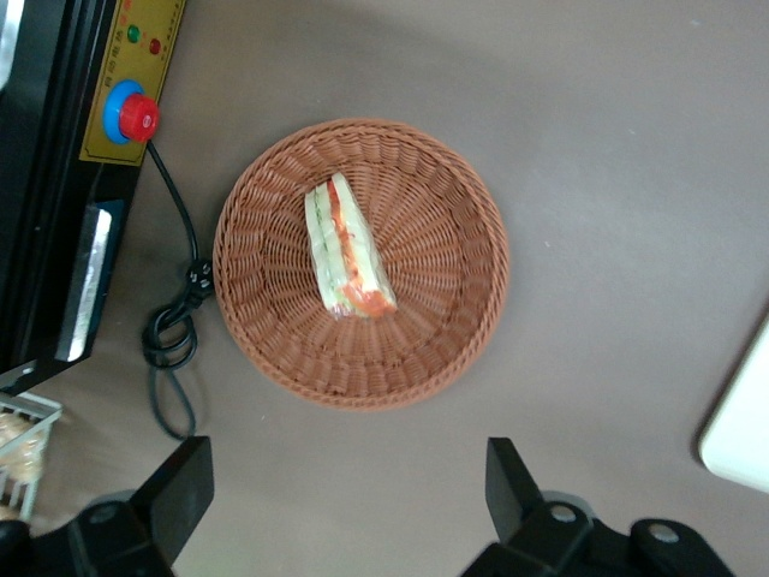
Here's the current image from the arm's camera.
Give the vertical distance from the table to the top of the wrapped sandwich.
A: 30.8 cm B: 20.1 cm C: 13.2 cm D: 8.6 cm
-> C
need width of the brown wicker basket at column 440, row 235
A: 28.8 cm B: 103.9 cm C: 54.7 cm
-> A
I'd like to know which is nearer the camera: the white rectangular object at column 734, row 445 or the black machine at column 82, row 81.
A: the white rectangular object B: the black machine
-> B
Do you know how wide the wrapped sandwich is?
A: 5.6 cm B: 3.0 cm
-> A
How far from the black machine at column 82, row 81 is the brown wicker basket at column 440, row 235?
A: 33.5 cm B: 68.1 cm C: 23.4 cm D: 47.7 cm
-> A
